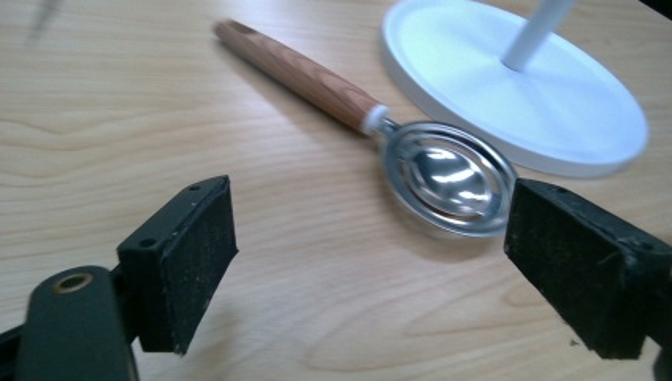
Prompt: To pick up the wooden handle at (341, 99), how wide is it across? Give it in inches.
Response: 0.8 inches.

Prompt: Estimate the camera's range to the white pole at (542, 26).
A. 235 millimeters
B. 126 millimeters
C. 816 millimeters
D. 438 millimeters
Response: A

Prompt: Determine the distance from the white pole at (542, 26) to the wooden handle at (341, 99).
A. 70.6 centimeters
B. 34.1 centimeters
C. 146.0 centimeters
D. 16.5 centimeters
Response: D

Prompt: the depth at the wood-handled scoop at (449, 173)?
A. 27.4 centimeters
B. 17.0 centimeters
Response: B

